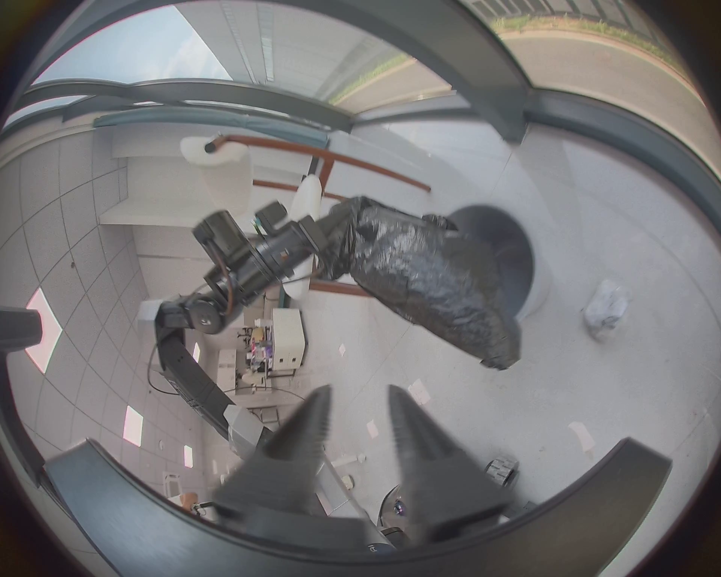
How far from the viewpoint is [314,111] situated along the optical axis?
1178mm

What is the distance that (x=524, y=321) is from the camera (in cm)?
38.7

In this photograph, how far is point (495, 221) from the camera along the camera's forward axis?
0.278 metres

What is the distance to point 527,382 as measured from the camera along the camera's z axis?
0.352 metres

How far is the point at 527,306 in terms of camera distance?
0.678ft

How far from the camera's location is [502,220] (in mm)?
262

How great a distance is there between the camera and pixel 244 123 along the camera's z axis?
1485mm

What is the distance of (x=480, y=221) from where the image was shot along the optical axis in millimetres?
306
